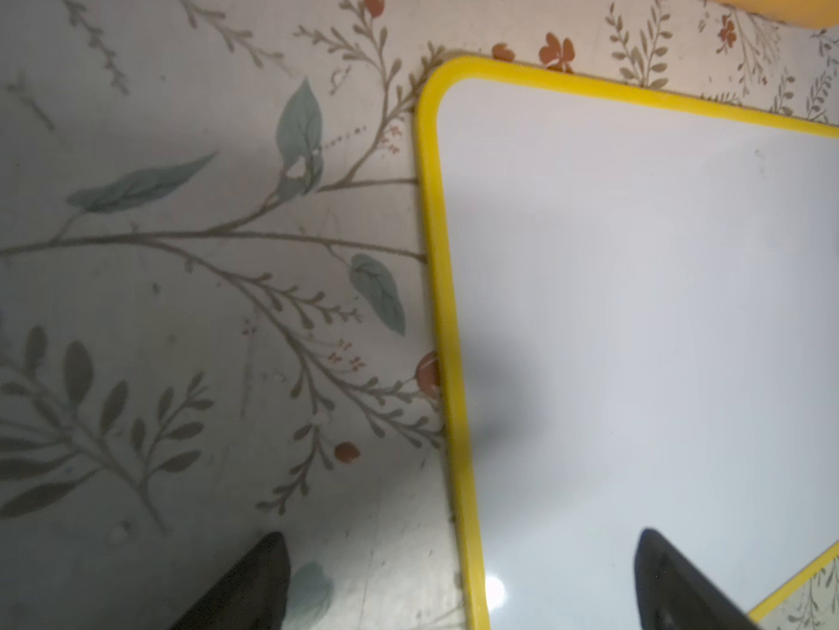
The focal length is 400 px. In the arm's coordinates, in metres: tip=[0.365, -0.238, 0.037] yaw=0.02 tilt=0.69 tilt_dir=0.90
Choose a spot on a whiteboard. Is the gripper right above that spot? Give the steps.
Whiteboard: pixel (655, 245)
Where the gripper would land: (423, 517)
Offset right in the picture ≈ 0.097 m
Offset up in the picture ≈ 0.081 m
Picture right, in the arm's axes = (cos(yaw), sin(yaw)) = (cos(0.02), sin(0.02)) = (1.000, 0.020)
Picture up, in the arm's axes = (-sin(yaw), cos(yaw)) = (-0.020, 1.000)
Move = offset right * picture right + offset up * picture up = 0.097 * (1.000, 0.020) + 0.081 * (-0.020, 1.000) = (0.095, 0.083) m
Goal = tip + move = (0.365, -0.238) + (0.095, 0.083) = (0.460, -0.155) m
Distance to move = sqrt(0.095^2 + 0.083^2) = 0.126 m
Lined up (within 0.02 m)? 0.126 >= 0.02, so no
